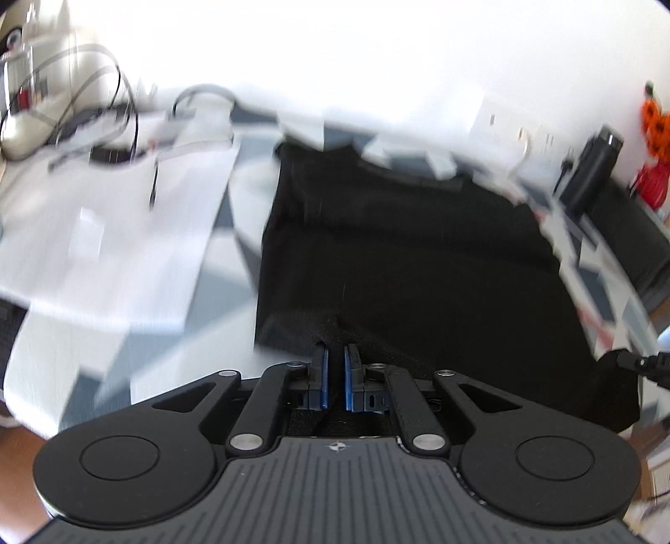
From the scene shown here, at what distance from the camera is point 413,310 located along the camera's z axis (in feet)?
0.89

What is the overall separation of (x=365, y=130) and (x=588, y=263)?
0.53 m

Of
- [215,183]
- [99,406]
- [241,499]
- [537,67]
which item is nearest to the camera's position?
[241,499]

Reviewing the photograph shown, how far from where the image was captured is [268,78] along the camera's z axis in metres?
0.50

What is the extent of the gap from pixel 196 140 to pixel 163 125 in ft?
0.30

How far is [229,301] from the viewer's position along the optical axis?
257 mm

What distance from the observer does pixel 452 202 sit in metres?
0.40

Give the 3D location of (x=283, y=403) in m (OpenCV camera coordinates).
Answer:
(-0.014, 0.034, 0.078)

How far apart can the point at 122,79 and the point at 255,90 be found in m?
0.31

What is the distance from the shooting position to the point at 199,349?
222 mm

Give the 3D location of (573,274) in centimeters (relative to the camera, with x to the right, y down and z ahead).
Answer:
(41.0, -0.5, 42.5)

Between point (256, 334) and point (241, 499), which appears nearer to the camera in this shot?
point (241, 499)

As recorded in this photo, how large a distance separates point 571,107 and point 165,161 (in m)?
0.84

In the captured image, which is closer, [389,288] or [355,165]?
[389,288]

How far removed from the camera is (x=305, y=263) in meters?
0.28

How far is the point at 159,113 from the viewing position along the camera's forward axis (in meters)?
0.52

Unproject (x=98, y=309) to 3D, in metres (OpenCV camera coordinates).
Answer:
(-0.212, 0.028, 0.219)

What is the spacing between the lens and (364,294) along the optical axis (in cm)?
27.0

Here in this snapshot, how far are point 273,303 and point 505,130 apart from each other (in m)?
0.63

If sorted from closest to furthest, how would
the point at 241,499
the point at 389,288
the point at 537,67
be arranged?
the point at 241,499, the point at 389,288, the point at 537,67

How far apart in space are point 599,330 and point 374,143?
0.51 m

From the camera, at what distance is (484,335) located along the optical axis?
268 millimetres

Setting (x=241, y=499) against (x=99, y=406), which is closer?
(x=241, y=499)
